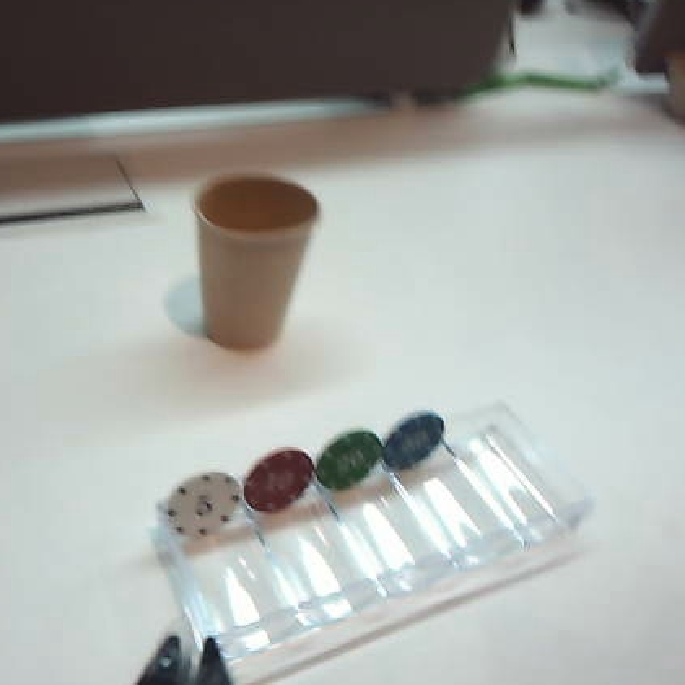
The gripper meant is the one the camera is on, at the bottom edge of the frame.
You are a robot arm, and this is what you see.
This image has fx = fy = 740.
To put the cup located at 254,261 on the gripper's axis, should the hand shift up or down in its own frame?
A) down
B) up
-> A
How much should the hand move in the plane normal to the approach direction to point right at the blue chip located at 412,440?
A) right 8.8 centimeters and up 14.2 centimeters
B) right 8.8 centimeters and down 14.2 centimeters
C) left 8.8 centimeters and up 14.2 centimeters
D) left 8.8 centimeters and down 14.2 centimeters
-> B
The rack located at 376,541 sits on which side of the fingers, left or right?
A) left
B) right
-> B
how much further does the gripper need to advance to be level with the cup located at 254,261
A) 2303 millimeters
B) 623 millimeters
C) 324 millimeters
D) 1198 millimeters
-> C
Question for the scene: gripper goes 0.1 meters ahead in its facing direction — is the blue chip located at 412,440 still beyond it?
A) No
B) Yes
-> B
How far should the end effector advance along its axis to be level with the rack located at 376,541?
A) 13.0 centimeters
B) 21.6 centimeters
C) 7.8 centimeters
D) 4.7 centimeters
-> B
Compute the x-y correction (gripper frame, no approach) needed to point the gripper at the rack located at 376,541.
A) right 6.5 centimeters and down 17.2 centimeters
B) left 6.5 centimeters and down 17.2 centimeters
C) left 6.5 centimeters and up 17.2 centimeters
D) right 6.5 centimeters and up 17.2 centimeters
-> A
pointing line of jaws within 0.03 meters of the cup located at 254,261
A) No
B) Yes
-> A
